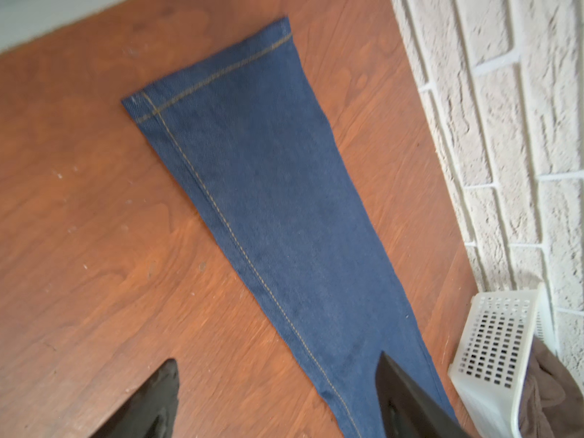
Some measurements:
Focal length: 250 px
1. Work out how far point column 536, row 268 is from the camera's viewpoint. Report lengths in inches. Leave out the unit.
19.3
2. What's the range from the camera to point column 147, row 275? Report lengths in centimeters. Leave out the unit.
16.4
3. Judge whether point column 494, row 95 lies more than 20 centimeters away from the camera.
yes
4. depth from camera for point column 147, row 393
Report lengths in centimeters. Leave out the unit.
7.0
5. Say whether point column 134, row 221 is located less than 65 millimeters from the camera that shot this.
no
